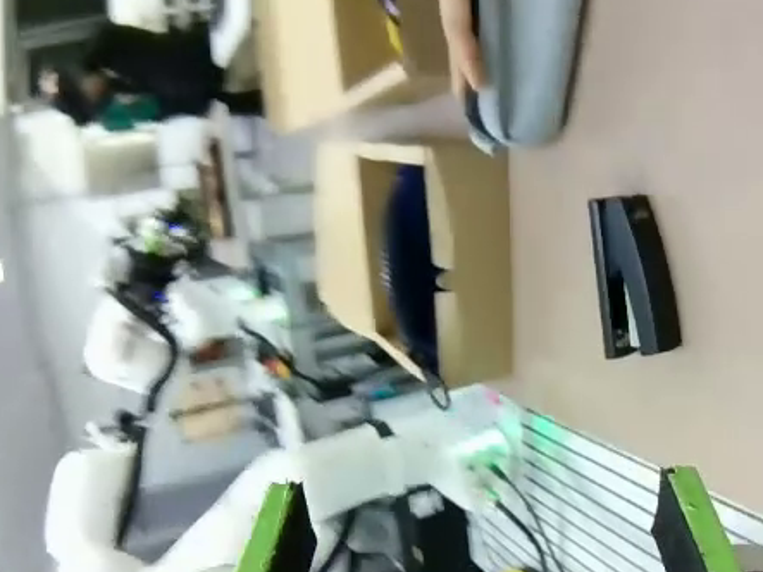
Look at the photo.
the stapler at (634, 274) real-world length: 114 millimetres
depth at the stapler at (634, 274): 421 millimetres
